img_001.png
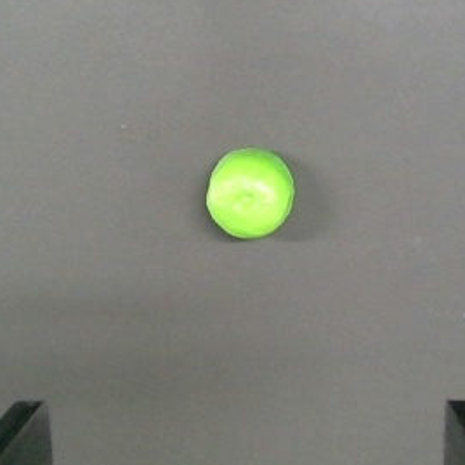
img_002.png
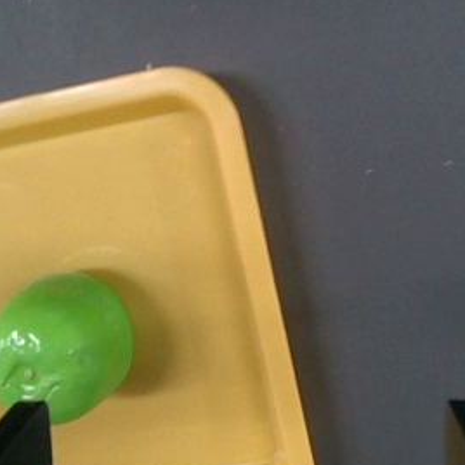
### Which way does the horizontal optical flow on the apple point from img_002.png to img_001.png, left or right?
right

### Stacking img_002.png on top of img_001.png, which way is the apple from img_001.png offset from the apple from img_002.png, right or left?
right

